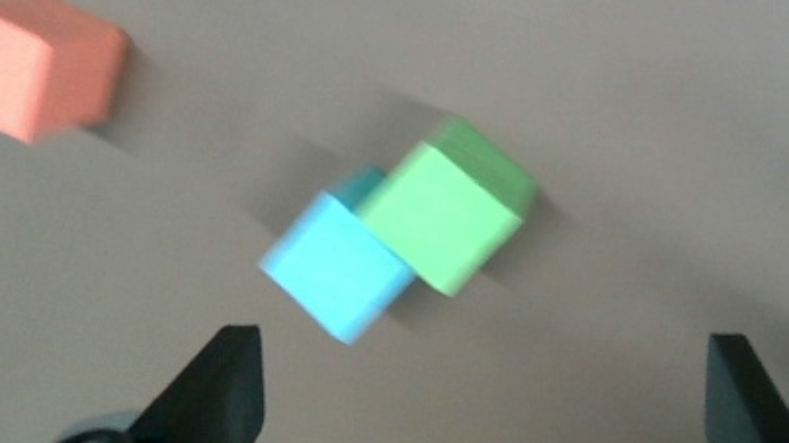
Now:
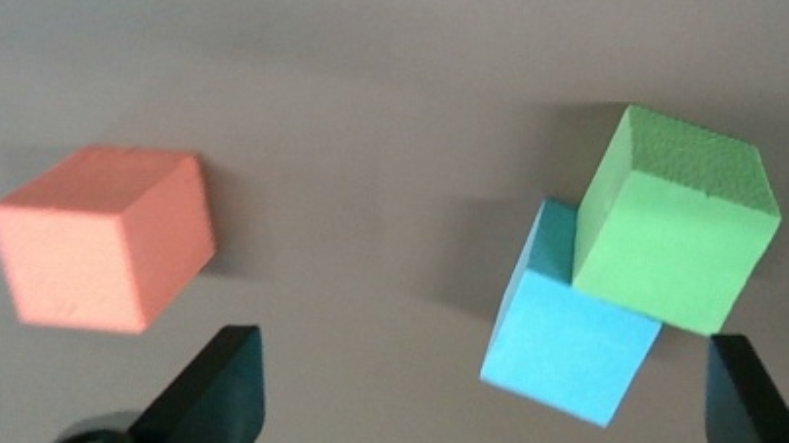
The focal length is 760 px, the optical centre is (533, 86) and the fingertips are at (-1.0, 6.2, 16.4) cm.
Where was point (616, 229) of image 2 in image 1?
[408, 185]
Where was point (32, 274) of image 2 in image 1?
out of view
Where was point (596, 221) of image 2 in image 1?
[396, 177]
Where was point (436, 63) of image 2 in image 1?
[330, 33]
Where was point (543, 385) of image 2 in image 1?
[307, 291]
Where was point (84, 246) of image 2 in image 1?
[11, 58]
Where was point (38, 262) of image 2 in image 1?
out of view
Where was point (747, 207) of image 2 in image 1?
[501, 204]
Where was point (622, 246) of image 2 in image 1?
[406, 200]
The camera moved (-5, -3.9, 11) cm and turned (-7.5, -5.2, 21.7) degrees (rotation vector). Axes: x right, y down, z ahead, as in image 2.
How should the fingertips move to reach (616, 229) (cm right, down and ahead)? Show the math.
In image 1: (408, 185)
Lens distortion: small
Without the rotation = (408, 185) rotated by (7.5, 5.2, -21.7) degrees = (503, 112)
Disparity in y = 112 − 229 = -117 px
Pixels from centre = 112 − 86 = 26 px
Depth = (focal length × move down − pixels from centre × move ahead) ÷ disparity = (760 × (-3.9) − 26 × 11) ÷ (-117) = (-2964 − 286) ÷ (-117) = -3250 ÷ (-117) = 27.8 cm
Right of the camera = (x − centre x) × depth ÷ focal length = (616 − 533) × 27.8 ÷ 760 = 3.0 cm
Down from the camera = (y − centre y) × depth ÷ focal length = (229 − 86) × 27.8 ÷ 760 = 5.2 cm
From the fingertips = (right, down, depth) − fingertips = (3.0, 5.2, 27.8) − (-1.0, 6.2, 16.4) = (4.0, -1.0, 11.4) cm
Would closing now pinch that exact spot? no
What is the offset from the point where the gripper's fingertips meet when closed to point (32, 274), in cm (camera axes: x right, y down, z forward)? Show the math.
In image 1: out of view, so can't triangulate
Depth by eye ≈ 32.6 cm
Right of the camera ≈ -21.8 cm
Down from the camera ≈ 8.2 cm
From the fingertips = (right, down, depth) − fingertips = (-21.8, 8.2, 32.6) − (-1.0, 6.2, 16.4) = (-20.8, 2.0, 16.2) cm
Would closing now pinch that exact spot? no
